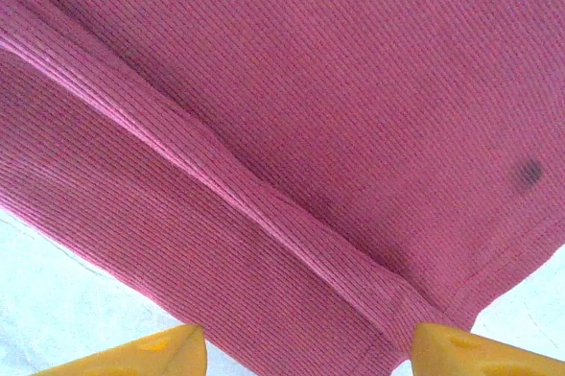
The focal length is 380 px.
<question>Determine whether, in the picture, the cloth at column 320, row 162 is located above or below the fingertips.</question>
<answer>above</answer>
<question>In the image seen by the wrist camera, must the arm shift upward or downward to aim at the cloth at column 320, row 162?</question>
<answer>up</answer>
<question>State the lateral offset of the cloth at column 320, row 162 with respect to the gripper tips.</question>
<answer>4 mm right</answer>
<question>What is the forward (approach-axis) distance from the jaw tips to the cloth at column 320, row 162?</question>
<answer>~50 mm</answer>
